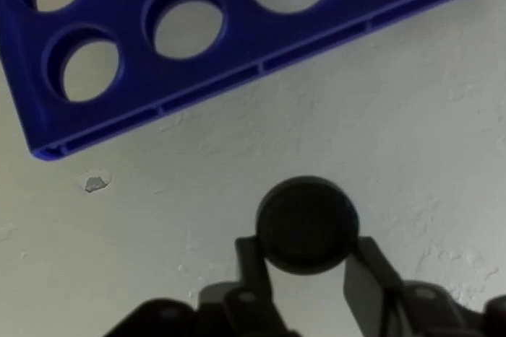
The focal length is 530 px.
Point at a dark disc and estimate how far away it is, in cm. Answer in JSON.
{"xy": [307, 223], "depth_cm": 16.6}
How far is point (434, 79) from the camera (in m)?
0.319
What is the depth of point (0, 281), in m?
0.323
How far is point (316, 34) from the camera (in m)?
0.159
